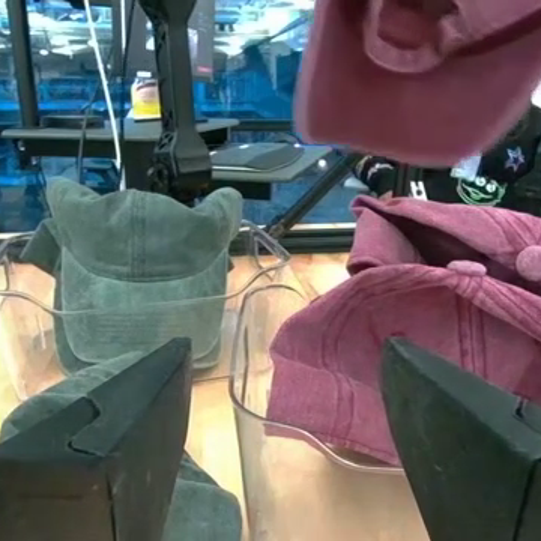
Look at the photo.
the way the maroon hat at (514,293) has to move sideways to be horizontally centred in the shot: left.
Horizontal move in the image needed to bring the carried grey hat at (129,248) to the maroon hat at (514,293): right.
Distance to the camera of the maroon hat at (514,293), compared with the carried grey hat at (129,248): closer.
